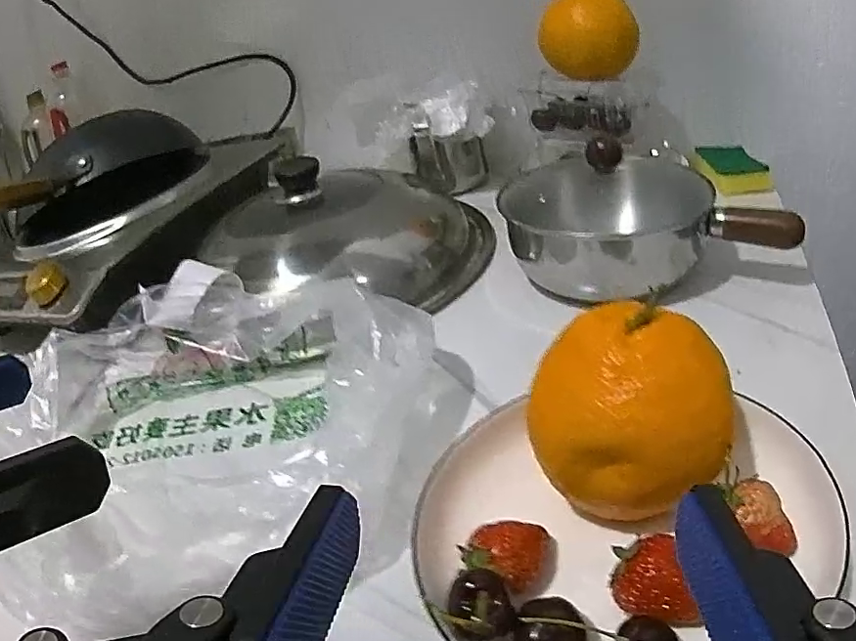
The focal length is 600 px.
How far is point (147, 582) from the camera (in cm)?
25.6
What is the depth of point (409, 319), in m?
0.341
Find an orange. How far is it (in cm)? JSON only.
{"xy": [631, 394], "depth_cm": 22.4}
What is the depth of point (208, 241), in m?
0.488
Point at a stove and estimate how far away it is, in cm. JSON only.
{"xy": [61, 279], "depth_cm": 41.5}
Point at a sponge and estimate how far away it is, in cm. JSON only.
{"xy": [729, 169], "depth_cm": 59.0}
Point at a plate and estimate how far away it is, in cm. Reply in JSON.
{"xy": [489, 478], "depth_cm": 28.9}
